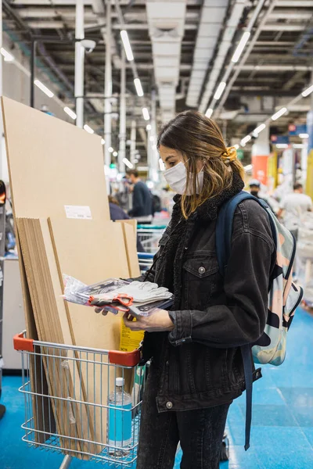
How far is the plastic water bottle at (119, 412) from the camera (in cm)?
196.7
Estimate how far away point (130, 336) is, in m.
2.361
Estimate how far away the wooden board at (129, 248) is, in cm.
292.6
